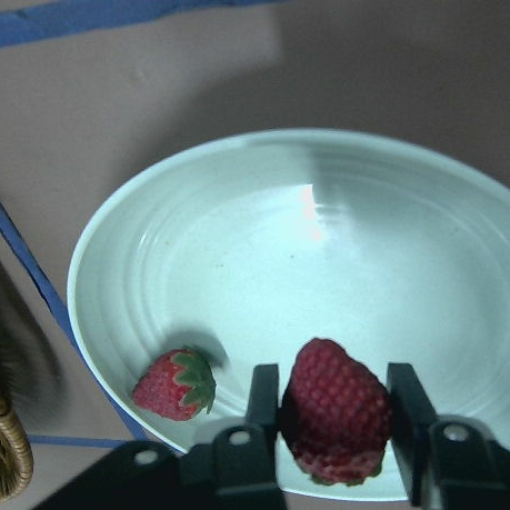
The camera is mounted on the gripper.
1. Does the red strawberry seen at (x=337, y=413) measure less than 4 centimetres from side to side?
Yes.
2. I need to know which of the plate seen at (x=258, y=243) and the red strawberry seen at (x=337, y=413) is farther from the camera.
The plate.
